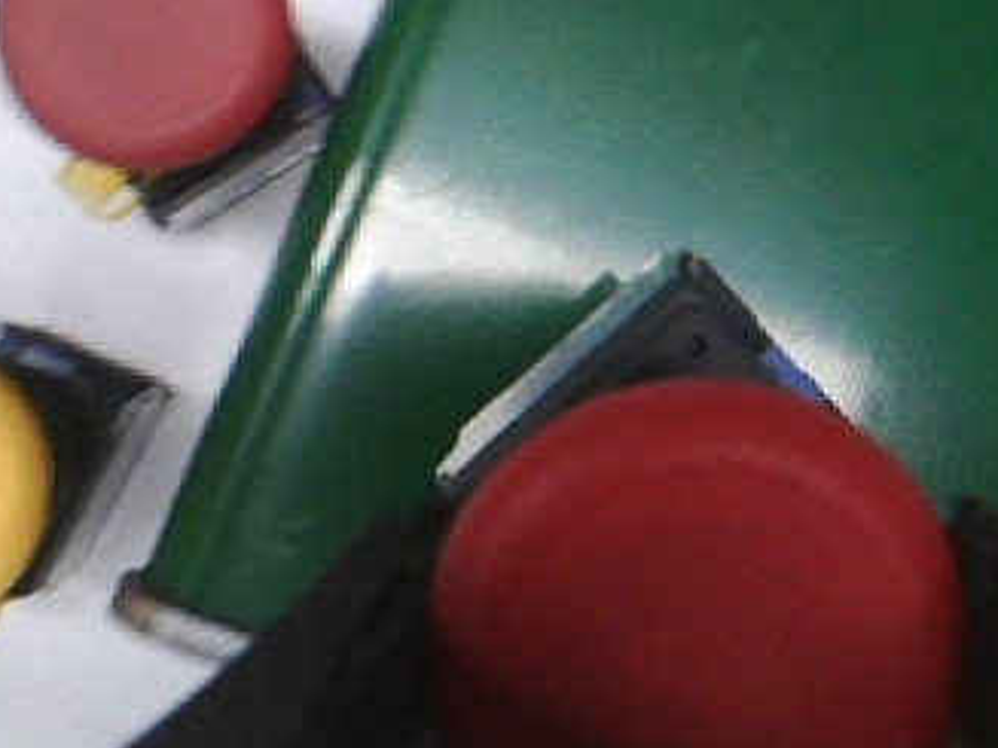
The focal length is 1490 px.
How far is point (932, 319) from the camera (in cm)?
21.8
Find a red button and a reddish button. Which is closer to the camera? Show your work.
Red button: pixel (148, 19), depth: about 19.9 cm
Reddish button: pixel (703, 615), depth: about 10.7 cm
Comparison: 10.7 < 19.9
Closer: reddish button
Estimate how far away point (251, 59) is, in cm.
20.0
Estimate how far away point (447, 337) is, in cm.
20.8
